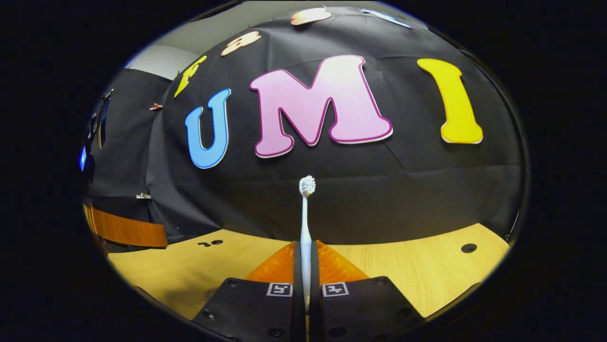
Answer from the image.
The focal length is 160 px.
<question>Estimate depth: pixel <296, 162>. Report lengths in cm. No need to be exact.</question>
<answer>39 cm</answer>
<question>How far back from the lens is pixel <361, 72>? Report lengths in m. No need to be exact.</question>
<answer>0.29 m</answer>
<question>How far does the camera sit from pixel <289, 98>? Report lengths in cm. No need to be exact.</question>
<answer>36 cm</answer>
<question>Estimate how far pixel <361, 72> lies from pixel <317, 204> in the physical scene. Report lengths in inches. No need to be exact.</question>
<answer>17 in</answer>
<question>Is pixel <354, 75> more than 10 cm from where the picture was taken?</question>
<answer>yes</answer>
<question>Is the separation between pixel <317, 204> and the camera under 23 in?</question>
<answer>yes</answer>
